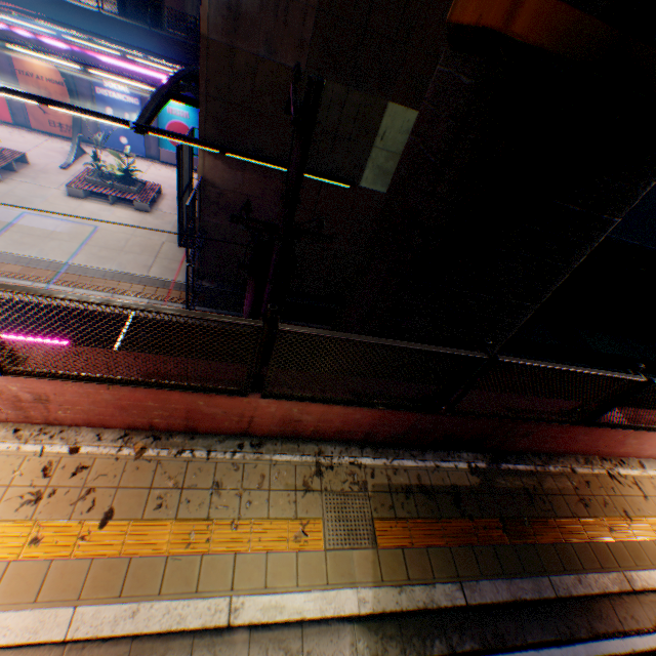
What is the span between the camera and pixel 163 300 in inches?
556

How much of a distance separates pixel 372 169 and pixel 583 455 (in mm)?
11463

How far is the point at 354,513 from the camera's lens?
14.1 feet

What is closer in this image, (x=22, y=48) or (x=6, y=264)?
(x=22, y=48)

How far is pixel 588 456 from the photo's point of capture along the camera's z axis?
6176 millimetres

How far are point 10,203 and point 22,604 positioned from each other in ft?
64.8

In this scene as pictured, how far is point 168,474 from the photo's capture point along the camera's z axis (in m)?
4.00

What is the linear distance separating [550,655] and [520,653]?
434 mm

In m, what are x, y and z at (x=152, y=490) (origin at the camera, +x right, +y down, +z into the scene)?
(-2.05, 1.90, 3.83)

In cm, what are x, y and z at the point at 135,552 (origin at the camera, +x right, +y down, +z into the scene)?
(-199, 233, 340)

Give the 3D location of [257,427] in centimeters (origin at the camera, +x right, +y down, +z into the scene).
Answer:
(-95, 135, 445)

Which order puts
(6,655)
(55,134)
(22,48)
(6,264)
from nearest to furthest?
1. (6,655)
2. (22,48)
3. (6,264)
4. (55,134)

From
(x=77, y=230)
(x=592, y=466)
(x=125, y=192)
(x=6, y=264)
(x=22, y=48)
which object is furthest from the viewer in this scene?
(x=125, y=192)

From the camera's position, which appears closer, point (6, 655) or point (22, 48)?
point (6, 655)

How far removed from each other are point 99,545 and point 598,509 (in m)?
7.15

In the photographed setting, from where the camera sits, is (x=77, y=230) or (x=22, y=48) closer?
(x=22, y=48)

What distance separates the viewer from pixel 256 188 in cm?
1312

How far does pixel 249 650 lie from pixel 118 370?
3097 mm

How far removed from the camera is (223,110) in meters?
11.2

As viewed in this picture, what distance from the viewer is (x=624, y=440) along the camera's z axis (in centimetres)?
584

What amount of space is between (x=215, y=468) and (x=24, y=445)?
2161 mm

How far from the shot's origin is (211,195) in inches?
519

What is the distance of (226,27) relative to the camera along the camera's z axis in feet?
32.1
